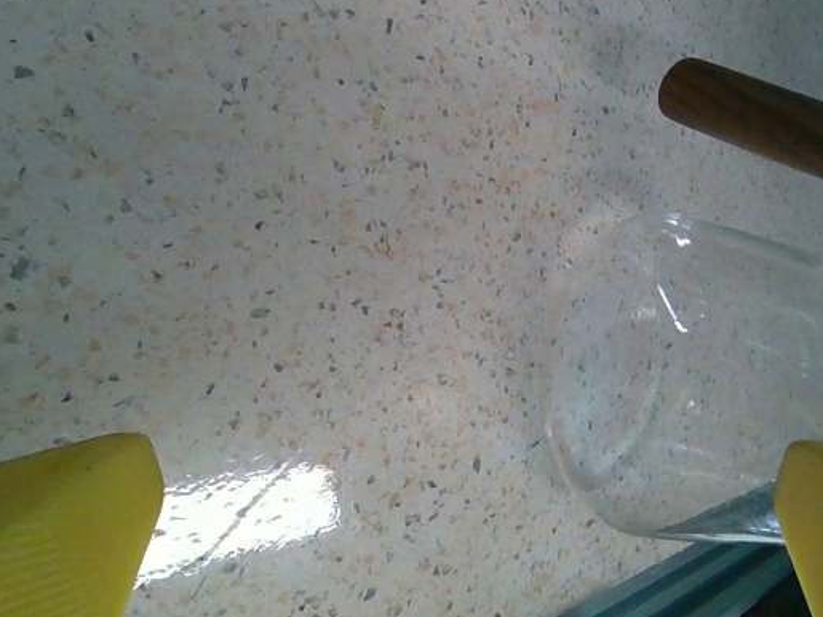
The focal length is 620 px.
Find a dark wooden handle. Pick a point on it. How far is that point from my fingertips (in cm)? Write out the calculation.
Where the fingertips would meet: at (465, 472), depth ≈ 9.3 cm
Dark wooden handle: at (799, 131), depth ≈ 18.0 cm
Forward = object depth - fingertip depth = 18.0 - 9.3 = 8.7 cm
Right of the fingertips ≈ 9.9 cm
Down from the fingertips ≈ -6.7 cm
Total distance = sqrt(forward^2 + right^2 + down^2) = sqrt(8.7^2 + 9.9^2 + (-6.7)^2) = 14.8 cm
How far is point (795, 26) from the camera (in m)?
0.38
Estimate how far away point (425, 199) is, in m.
0.18
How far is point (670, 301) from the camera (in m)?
0.28
